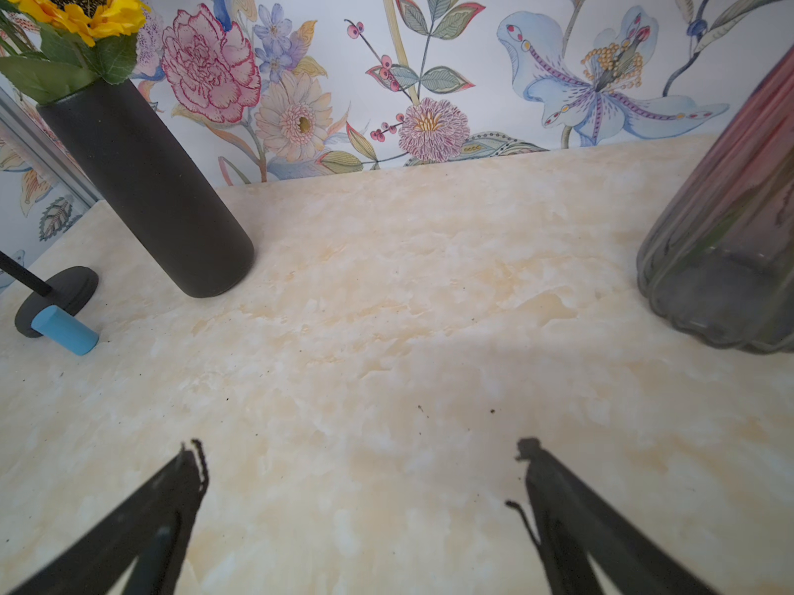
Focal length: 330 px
Prompt: If the end effector travels 0.1m straight along where it's pointed, does it stop short of the small blue cylinder at pixel (53, 321)? Answer yes or no.
Response: yes

Prompt: Horizontally speaking, is the low sunflower at pixel (86, 21) right of the tool tip? Answer yes or no.
Response: no

Prompt: Sideways move to line up with the small blue cylinder at pixel (53, 321), please.
Response: 0.343m to the left, approximately.

Prompt: I need the approach-axis distance from the fingertips to the low sunflower at pixel (86, 21).
Response: About 0.190m along the axis.

Prompt: How far up or down in the gripper frame must the TCP shift to be aligned with the low sunflower at pixel (86, 21)?
Response: Moving 0.133m up aligns it.

